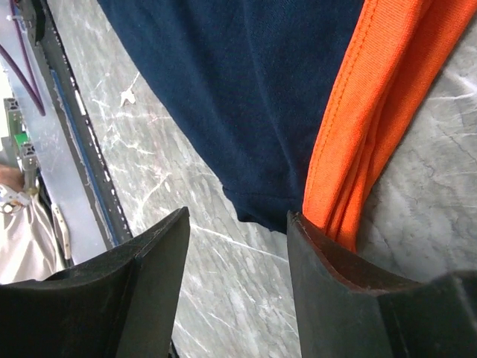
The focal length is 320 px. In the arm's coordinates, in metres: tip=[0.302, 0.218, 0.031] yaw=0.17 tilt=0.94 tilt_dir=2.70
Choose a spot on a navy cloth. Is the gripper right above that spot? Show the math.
Navy cloth: at (237, 60)
Where the gripper would land: (251, 211)
Offset right in the picture: about -0.011 m
Offset up in the picture: about 0.068 m
Picture right, in the arm's axes = (cos(yaw), sin(yaw)) = (cos(0.17), sin(0.17)) = (0.986, 0.169)
Picture up, in the arm's axes = (-sin(yaw), cos(yaw)) = (-0.169, 0.986)
Move = offset right * picture right + offset up * picture up = -0.011 * (0.986, 0.169) + 0.068 * (-0.169, 0.986) = (-0.022, 0.065) m
New position = tip + move = (0.302, 0.218) + (-0.022, 0.065) = (0.280, 0.283) m
Distance to move = sqrt((-0.022)^2 + 0.065^2) = 0.069 m
Lined up (within 0.02 m)? 0.069 >= 0.02, so no
